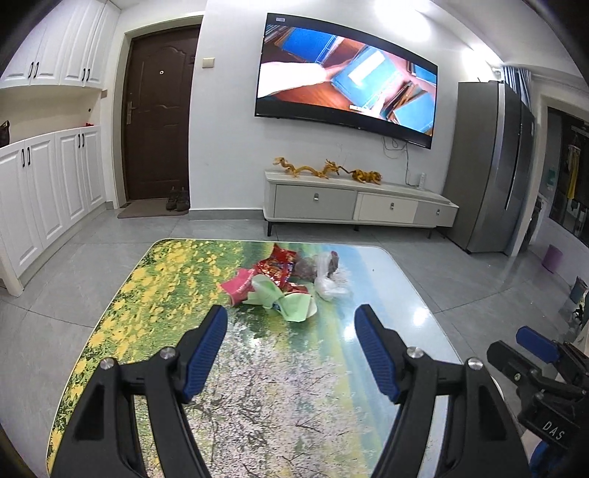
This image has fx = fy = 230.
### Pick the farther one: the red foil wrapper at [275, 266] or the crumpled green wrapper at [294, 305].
Of the pair the red foil wrapper at [275, 266] and the crumpled green wrapper at [294, 305], the one farther out is the red foil wrapper.

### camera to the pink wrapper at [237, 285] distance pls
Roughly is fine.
The depth of the pink wrapper at [237, 285] is 0.3 metres.

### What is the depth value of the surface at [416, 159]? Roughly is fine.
From the lens, the surface at [416, 159] is about 1.7 metres away.

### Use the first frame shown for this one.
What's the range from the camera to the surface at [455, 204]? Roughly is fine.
The distance between the camera and the surface at [455, 204] comes out to 1.8 metres.

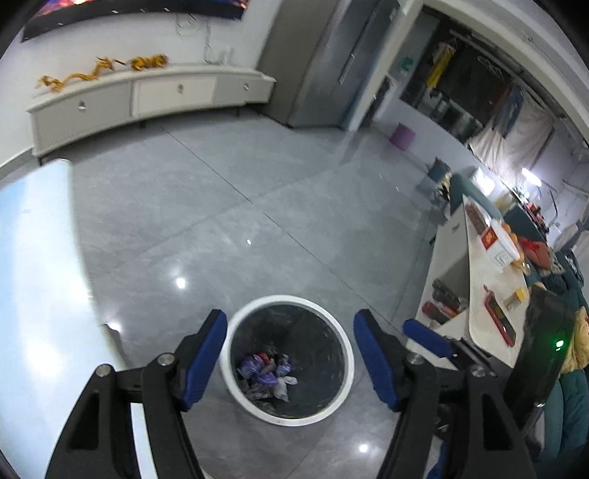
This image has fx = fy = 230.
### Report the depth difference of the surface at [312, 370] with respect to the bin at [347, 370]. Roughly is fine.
With the bin at [347, 370] set to zero depth, the surface at [312, 370] sits at 0.1 metres.

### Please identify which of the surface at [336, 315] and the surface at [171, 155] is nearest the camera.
When the surface at [336, 315] and the surface at [171, 155] are compared by distance to the camera, the closer is the surface at [336, 315].

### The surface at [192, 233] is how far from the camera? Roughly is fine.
In this image, the depth of the surface at [192, 233] is roughly 0.8 metres.

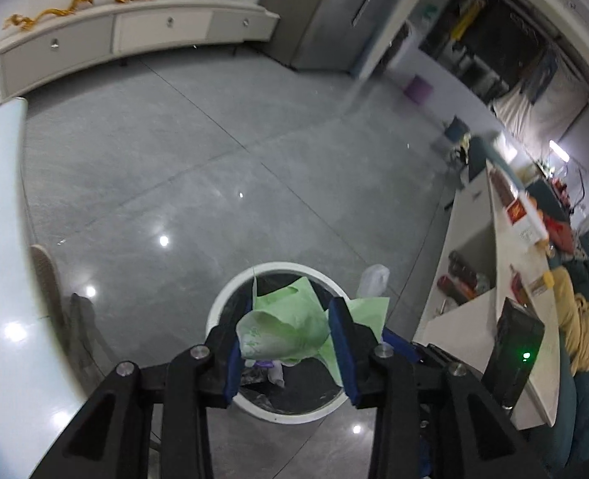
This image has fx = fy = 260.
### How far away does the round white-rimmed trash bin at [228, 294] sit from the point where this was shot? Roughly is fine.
The z-distance from the camera to the round white-rimmed trash bin at [228, 294] is 0.3 metres.

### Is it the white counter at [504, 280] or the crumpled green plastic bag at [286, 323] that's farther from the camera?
Between the white counter at [504, 280] and the crumpled green plastic bag at [286, 323], the greater distance from the camera belongs to the white counter.

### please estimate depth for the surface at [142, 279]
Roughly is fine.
The distance between the camera and the surface at [142, 279] comes out to 0.5 metres.

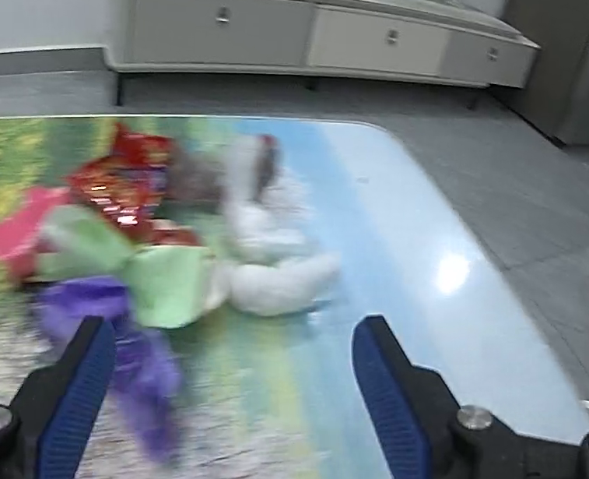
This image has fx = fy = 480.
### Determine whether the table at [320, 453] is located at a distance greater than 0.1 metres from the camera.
yep

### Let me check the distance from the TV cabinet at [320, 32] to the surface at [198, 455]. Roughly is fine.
The direct distance between the TV cabinet at [320, 32] and the surface at [198, 455] works out to 1.5 metres.

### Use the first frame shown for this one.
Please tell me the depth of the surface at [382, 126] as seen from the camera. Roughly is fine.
Relative to the camera, the surface at [382, 126] sits at a depth of 1.5 metres.

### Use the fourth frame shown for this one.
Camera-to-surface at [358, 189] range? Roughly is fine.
The surface at [358, 189] lies at roughly 0.4 metres from the camera.

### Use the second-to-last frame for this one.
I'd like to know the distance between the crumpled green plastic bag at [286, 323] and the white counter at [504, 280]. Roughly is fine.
The Euclidean distance from the crumpled green plastic bag at [286, 323] to the white counter at [504, 280] measures 0.6 metres.

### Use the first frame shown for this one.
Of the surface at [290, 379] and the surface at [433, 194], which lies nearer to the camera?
Of the surface at [290, 379] and the surface at [433, 194], nearest the camera position is the surface at [290, 379].

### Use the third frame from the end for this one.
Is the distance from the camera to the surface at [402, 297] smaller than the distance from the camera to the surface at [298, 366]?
nope

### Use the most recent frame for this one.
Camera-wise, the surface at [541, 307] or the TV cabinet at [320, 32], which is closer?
When the surface at [541, 307] and the TV cabinet at [320, 32] are compared by distance to the camera, the closer is the surface at [541, 307].

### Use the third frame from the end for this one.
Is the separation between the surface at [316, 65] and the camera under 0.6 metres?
nope

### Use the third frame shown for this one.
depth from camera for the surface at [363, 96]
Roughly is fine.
The distance between the camera and the surface at [363, 96] comes out to 1.9 metres.

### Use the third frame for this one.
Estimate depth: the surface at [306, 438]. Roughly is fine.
The surface at [306, 438] is at a depth of 0.5 metres.

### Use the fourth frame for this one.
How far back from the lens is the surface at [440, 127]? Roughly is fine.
The camera depth at the surface at [440, 127] is 1.7 metres.

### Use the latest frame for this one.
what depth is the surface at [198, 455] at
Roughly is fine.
The camera is separated from the surface at [198, 455] by 0.2 metres.

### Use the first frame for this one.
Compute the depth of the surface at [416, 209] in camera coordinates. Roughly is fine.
The z-distance from the camera to the surface at [416, 209] is 1.7 metres.

